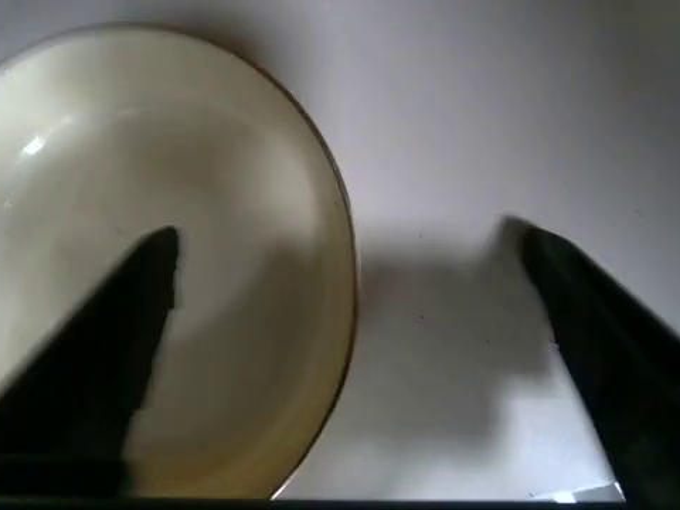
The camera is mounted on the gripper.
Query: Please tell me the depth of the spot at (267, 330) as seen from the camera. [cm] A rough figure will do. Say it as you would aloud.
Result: Seventeen centimetres
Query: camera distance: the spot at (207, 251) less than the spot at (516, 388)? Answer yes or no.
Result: No
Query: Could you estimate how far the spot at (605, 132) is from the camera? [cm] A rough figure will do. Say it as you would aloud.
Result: Sixteen centimetres
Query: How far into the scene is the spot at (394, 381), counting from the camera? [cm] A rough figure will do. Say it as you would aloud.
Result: Sixteen centimetres
